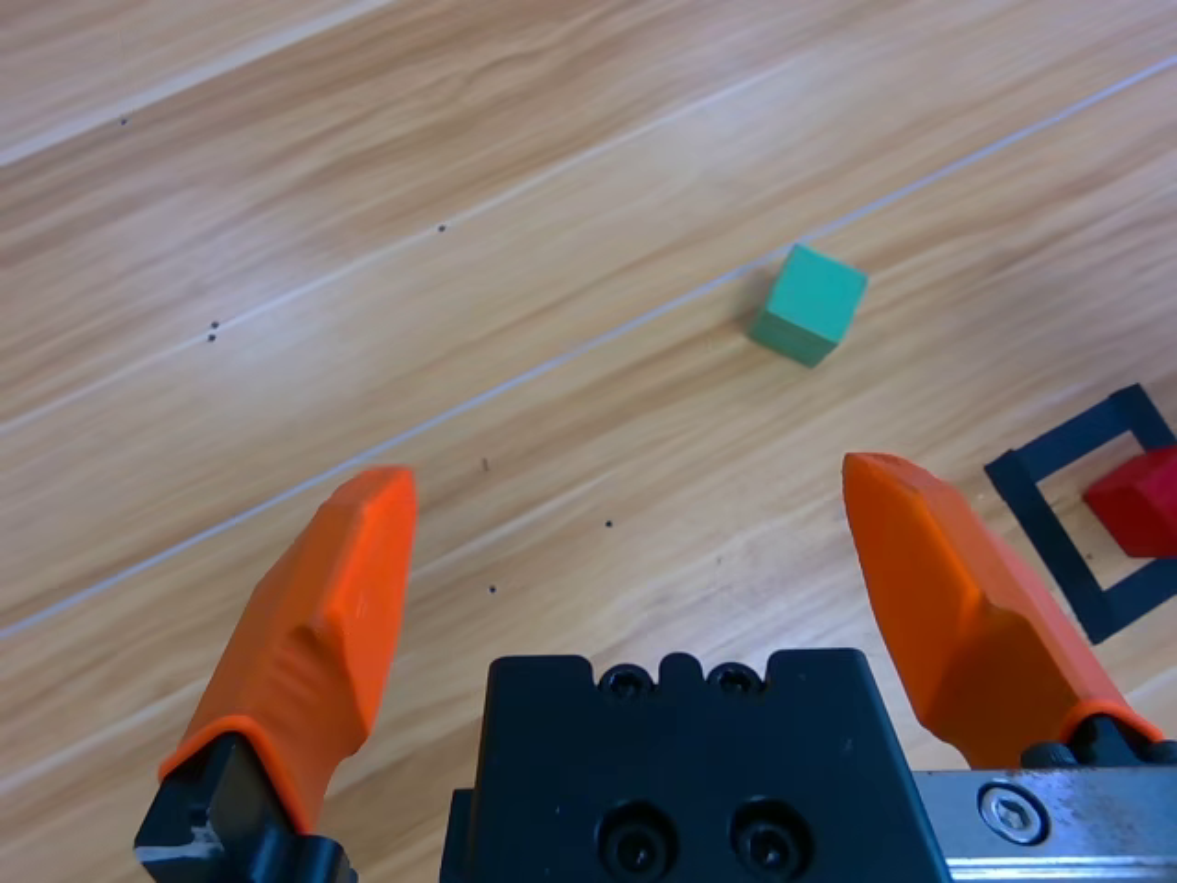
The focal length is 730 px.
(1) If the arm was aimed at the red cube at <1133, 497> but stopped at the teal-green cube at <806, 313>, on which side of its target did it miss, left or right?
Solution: left
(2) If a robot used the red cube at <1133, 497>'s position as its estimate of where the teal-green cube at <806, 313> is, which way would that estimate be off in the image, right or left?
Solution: right
